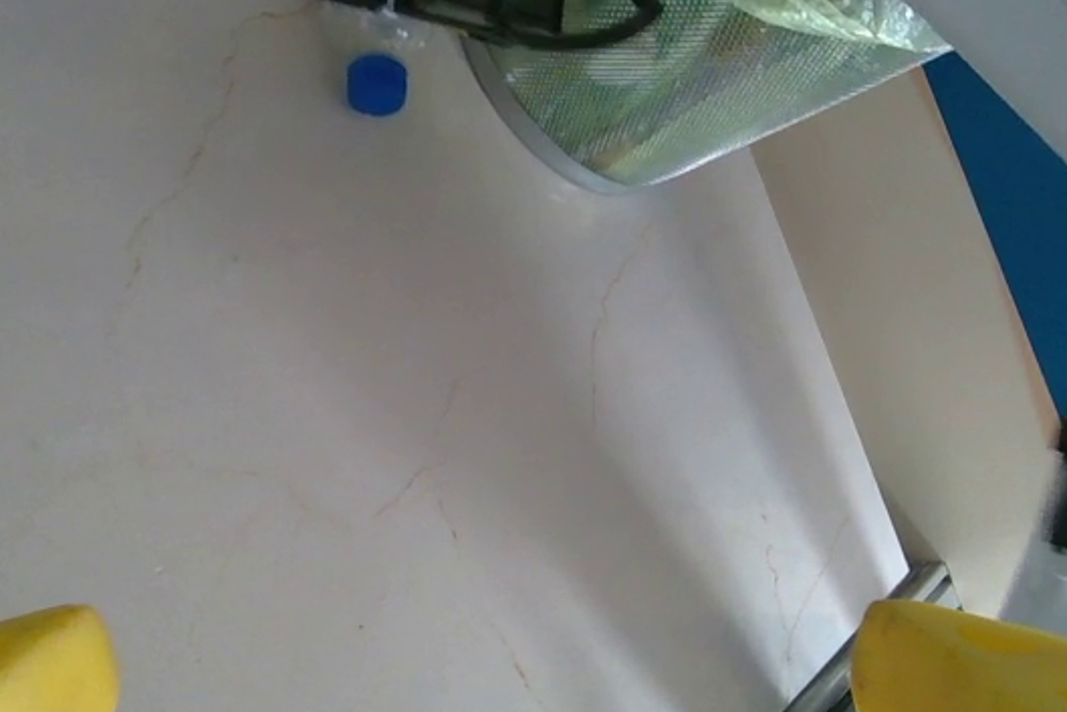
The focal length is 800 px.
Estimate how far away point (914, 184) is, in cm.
67.8
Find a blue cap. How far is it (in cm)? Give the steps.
Position in the image: (374, 83)
Edge pixels: (376, 53), (376, 115)
Span in the image = 115 - 53 = 62 px
True span ≈ 3.1 cm
Distance from the camera = focal length × true span / span in the image = 800 × 3.1 / 62 = 40.0 cm
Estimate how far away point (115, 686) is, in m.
0.097
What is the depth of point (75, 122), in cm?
32.1
